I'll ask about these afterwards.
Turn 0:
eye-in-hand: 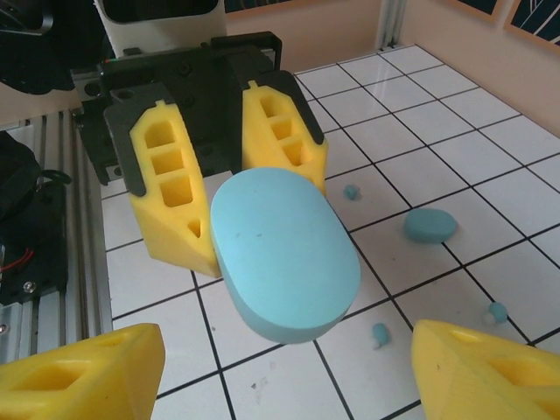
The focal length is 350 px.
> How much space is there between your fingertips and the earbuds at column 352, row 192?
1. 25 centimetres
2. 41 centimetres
2
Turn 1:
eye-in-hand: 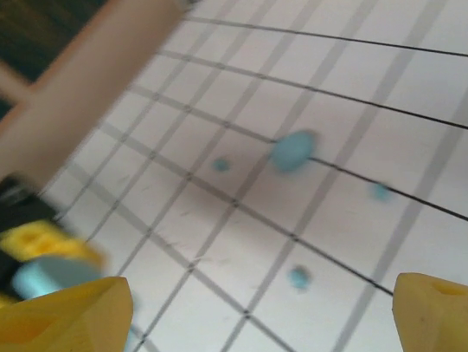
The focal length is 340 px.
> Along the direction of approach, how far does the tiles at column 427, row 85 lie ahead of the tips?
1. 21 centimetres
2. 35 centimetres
2
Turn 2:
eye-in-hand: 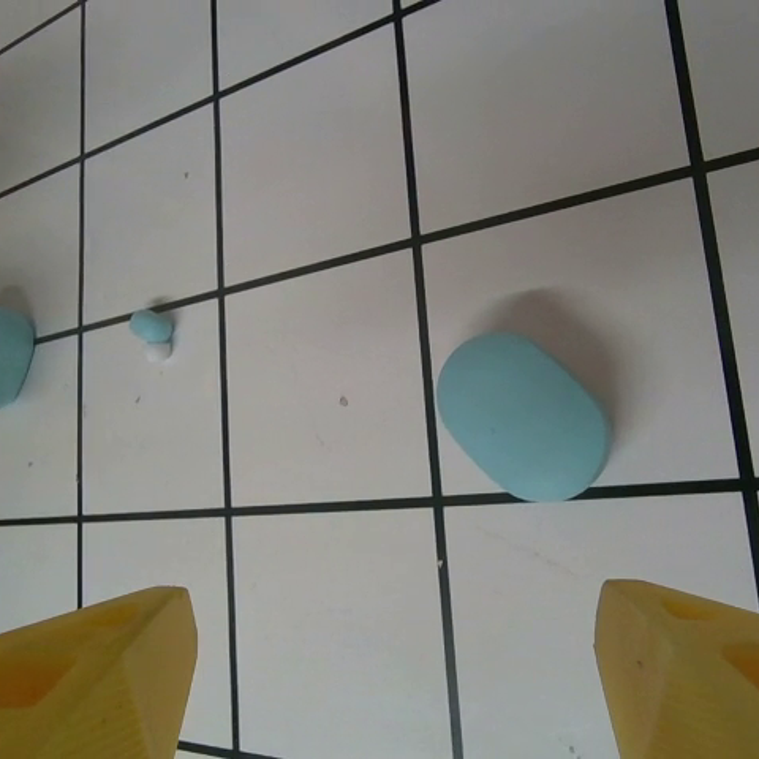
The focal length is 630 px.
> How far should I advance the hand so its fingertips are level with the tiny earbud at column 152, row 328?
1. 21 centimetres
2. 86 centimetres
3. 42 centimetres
1
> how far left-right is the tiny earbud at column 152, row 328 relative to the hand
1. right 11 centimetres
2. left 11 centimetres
2
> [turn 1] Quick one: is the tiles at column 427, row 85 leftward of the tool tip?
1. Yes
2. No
2
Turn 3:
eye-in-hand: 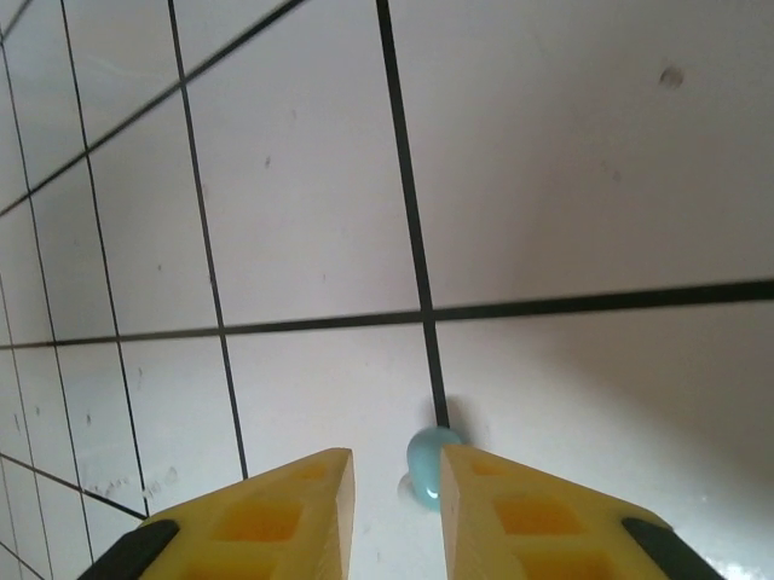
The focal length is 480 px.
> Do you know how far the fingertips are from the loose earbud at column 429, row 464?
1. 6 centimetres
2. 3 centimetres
2
